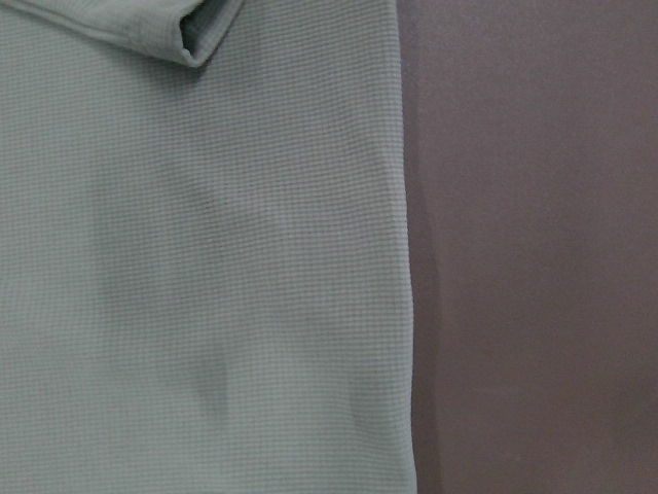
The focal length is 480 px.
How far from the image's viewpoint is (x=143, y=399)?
0.18m

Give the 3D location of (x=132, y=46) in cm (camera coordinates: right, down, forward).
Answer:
(-7.5, -7.6, 18.1)

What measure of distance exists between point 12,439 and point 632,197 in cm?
25.0

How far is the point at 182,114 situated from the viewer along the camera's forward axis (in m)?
0.19

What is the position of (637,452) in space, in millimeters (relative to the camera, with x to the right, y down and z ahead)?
(109, 73, 168)

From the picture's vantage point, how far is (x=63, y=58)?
19.1cm

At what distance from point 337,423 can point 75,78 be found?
16.9cm

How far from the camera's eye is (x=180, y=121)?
0.610ft

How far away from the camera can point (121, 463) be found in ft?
0.58

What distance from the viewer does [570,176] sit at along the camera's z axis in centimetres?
17.4

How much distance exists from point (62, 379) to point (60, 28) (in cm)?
13.9

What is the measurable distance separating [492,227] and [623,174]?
51 mm

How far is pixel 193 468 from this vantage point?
0.569 feet

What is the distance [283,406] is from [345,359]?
0.03 m

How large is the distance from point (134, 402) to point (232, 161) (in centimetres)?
9.9

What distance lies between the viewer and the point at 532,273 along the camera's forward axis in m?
0.17

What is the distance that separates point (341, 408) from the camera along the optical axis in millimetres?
170

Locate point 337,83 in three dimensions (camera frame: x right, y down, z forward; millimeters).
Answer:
(3, -61, 180)
